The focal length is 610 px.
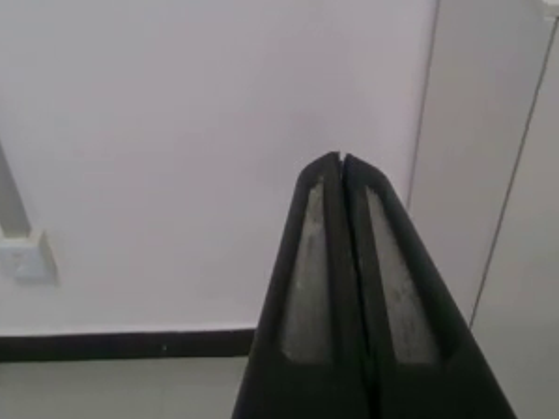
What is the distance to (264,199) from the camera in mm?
952

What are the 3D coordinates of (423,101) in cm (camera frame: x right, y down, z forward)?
(19.8, -14.9, 84.2)

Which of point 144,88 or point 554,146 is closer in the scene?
point 554,146

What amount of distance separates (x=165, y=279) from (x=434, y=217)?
1.613 feet

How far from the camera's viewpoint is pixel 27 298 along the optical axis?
3.564 ft

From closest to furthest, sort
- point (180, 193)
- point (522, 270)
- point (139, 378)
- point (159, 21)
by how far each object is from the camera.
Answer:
point (522, 270)
point (159, 21)
point (180, 193)
point (139, 378)

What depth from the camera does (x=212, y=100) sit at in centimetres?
83.4

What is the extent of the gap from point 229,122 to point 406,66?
0.254 m

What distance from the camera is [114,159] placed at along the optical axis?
895 millimetres

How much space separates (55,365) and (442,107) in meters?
0.873

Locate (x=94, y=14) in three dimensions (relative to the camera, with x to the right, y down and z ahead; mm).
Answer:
(-227, -240, 754)

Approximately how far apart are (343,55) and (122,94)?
0.299 meters

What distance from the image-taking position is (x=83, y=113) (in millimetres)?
842

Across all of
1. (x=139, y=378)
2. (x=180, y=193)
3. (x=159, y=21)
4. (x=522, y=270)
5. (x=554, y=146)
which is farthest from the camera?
(x=139, y=378)

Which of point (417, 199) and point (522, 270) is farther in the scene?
point (417, 199)

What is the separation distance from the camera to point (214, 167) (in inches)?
35.74

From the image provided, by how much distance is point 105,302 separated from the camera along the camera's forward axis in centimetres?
109.5

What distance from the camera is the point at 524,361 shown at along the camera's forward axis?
737mm

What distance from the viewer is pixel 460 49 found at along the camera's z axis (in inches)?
26.21

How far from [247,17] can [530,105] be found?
1.288 ft

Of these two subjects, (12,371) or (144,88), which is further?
(12,371)

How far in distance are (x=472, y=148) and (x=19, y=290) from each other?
2.647ft

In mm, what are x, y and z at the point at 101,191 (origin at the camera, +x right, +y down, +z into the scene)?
(-269, -27, 934)
